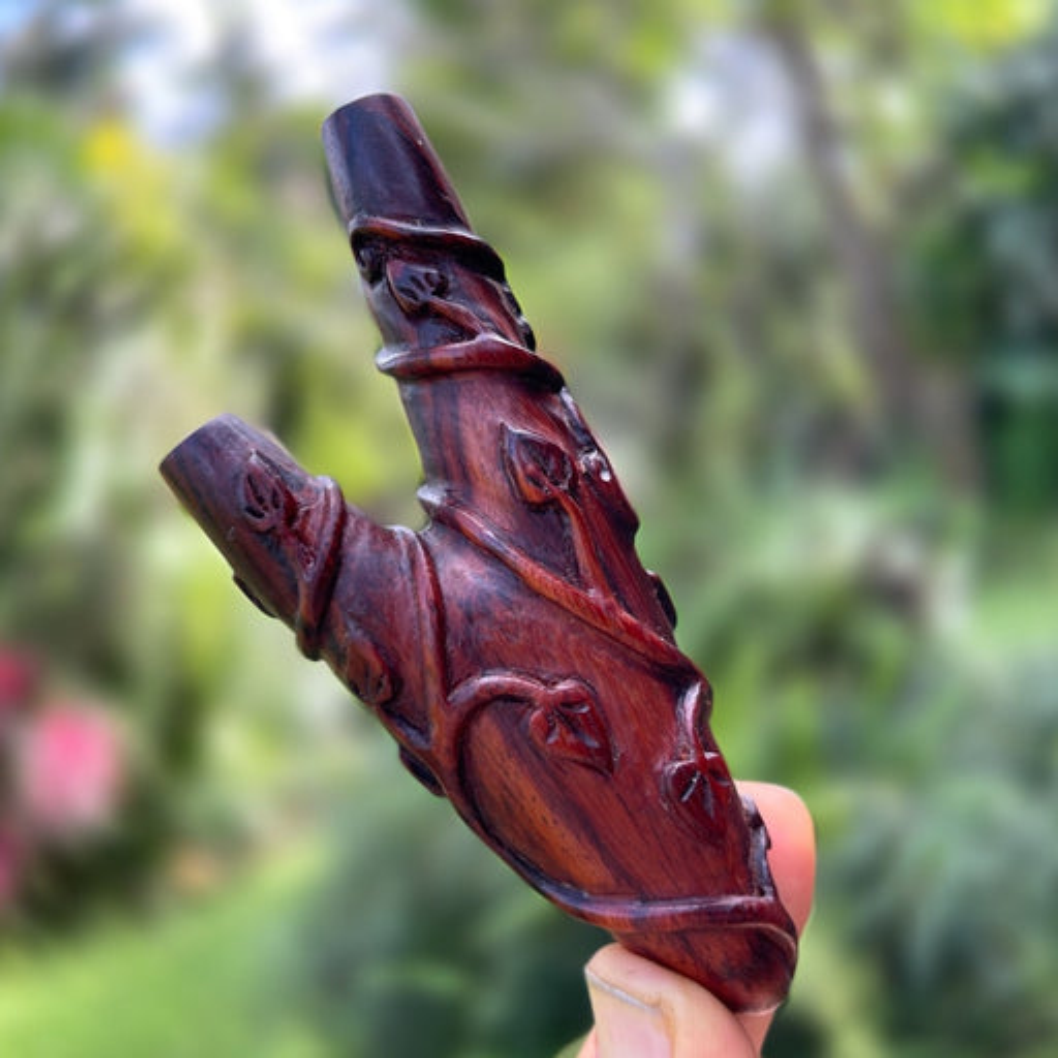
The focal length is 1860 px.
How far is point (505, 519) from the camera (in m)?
0.19
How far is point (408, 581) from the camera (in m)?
0.19
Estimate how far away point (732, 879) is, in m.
0.20
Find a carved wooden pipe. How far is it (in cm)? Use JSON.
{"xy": [503, 598], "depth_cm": 19.1}
